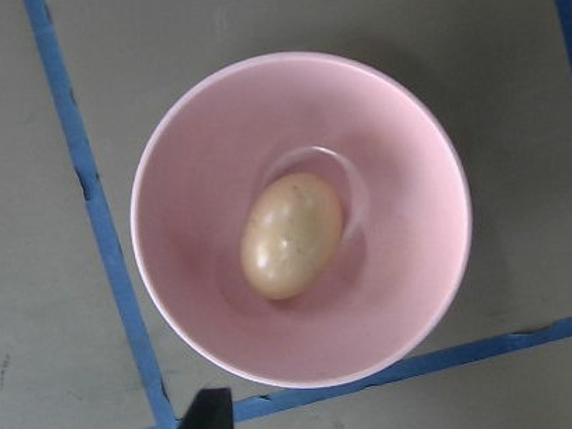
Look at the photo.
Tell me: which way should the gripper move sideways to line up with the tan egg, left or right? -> left
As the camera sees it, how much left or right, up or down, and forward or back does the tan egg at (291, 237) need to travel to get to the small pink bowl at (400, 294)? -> right: 47 mm, down: 26 mm, forward: 7 mm
